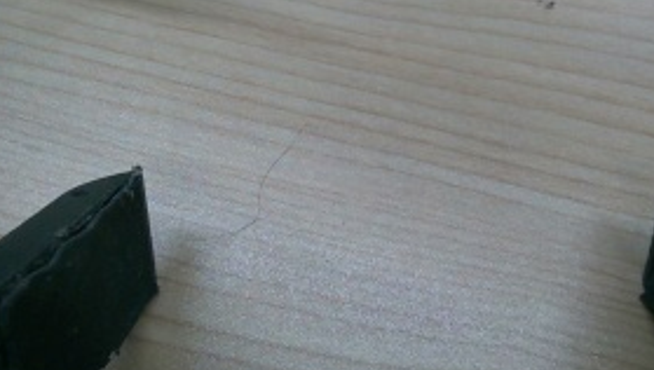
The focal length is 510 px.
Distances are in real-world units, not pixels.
distance from the point at column 315, row 76 to the point at column 411, row 52 is roughly 2.3 centimetres
A string stretched from the point at column 552, row 113 to the point at column 191, row 188 would measure 7.9 centimetres.
Measured from the camera, the point at column 191, row 188 is 10.6 centimetres away.
Of the point at column 631, row 336 and the point at column 127, row 90, the one with the larger depth is the point at column 127, row 90.
